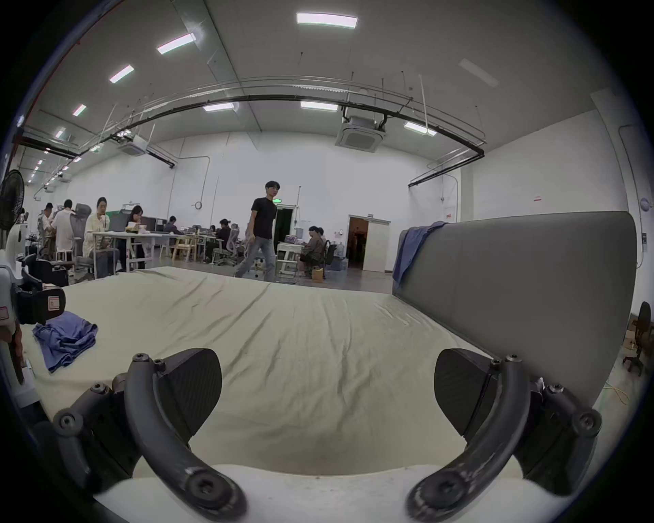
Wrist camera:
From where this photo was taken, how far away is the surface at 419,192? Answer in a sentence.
Seen from the camera, the surface at 419,192 lies at a depth of 729.6 centimeters.

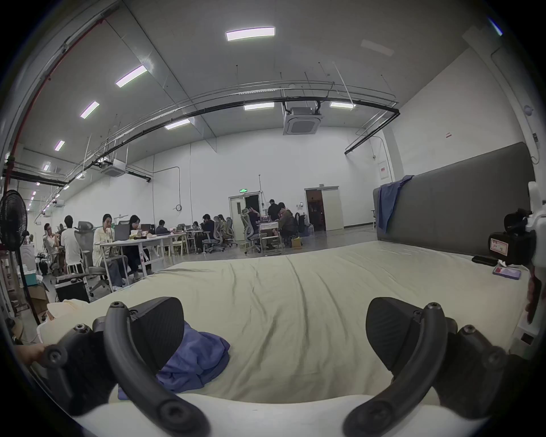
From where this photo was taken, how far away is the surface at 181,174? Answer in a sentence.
Seen from the camera, the surface at 181,174 lies at a depth of 720.7 centimeters.

